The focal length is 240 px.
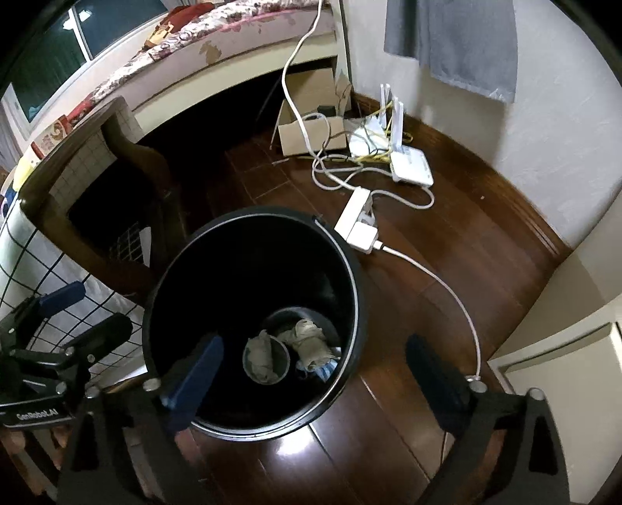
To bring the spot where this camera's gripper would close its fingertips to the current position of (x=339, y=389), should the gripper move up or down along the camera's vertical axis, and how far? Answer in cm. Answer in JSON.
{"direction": "down", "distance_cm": 5.3}

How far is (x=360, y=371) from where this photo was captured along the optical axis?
373 millimetres

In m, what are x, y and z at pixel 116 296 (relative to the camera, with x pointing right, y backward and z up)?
(-0.213, -0.191, -0.032)

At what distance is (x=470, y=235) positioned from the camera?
45.8cm

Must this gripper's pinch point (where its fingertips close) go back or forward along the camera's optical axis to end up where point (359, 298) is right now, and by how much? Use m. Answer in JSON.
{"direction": "forward", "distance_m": 0.058}

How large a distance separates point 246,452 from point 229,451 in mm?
35

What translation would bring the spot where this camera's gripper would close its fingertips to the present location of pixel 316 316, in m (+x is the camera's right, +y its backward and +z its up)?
(0.004, -0.293, -0.051)

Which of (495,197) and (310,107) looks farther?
(310,107)

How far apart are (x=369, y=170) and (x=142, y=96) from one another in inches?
27.28

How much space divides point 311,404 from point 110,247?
0.74m

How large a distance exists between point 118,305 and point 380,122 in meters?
0.85

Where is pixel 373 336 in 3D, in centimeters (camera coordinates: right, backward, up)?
(10.5, -39.7, -12.2)

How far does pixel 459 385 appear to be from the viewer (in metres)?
0.07

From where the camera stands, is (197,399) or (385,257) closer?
(197,399)

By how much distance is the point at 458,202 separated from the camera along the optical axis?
1.660 ft

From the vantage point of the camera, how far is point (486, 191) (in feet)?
1.62

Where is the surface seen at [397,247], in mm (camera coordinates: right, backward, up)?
(173, -474, 42)

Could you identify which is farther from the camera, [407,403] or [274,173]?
[274,173]

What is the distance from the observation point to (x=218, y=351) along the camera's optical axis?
9.7cm

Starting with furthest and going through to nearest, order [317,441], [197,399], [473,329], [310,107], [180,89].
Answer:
1. [310,107]
2. [180,89]
3. [473,329]
4. [317,441]
5. [197,399]

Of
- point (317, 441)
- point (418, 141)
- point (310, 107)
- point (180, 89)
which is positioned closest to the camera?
point (317, 441)

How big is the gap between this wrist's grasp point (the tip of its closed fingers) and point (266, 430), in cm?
9.6

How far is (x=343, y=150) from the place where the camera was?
2.147 ft

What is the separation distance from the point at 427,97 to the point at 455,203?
335 mm

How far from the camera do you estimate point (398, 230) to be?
493mm

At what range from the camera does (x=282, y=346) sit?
1.205 feet

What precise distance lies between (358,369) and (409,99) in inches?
29.98
